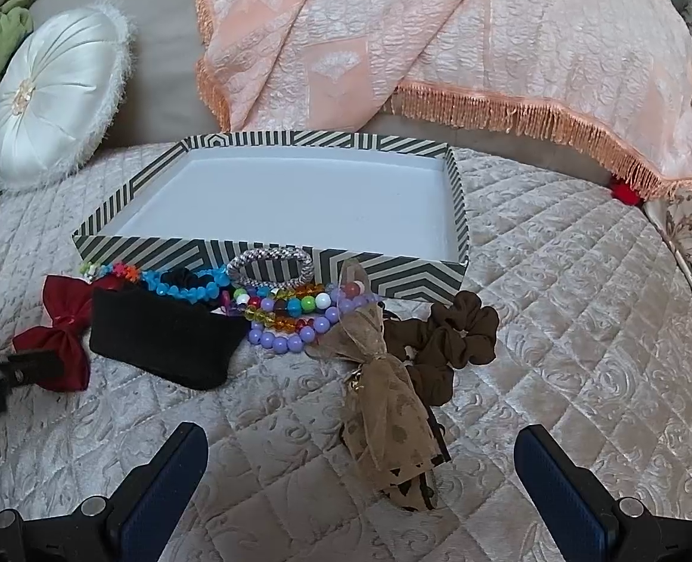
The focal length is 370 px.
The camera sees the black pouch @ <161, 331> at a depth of 18.3 centimeters.
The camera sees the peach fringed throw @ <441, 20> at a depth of 37.9 centimeters.
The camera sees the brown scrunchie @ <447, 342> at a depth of 18.5 centimeters.
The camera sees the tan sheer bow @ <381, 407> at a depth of 14.9 centimeters.
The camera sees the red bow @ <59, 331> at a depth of 19.4 centimeters.
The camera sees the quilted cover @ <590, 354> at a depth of 20.8 centimeters.
